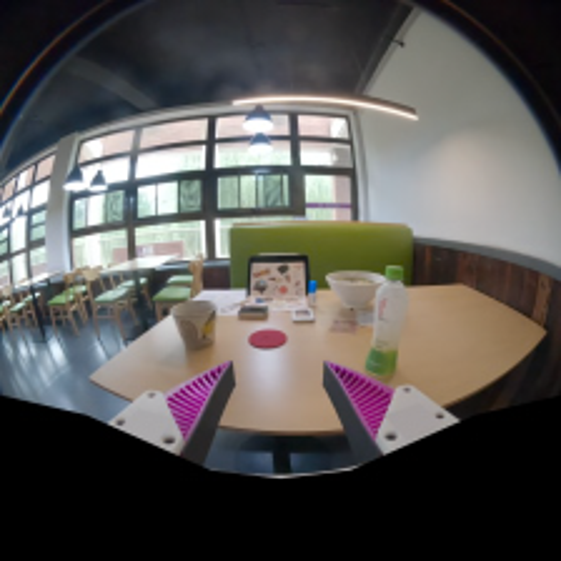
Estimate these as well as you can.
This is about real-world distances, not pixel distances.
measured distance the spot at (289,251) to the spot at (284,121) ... 275 cm
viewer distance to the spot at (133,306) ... 225 cm
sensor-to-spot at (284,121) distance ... 284 cm
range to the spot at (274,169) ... 303 cm
